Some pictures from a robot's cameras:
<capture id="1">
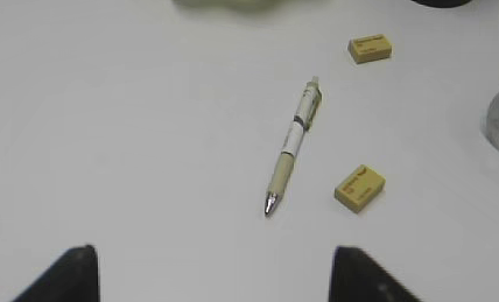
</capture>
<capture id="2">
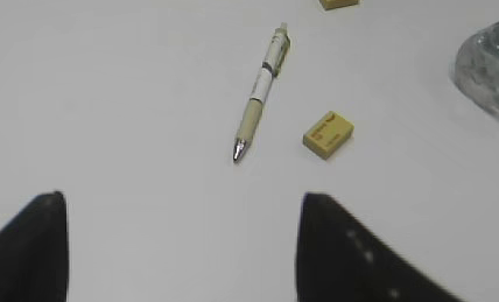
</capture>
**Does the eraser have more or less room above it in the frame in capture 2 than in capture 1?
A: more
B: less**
B

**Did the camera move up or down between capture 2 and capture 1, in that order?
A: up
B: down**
A

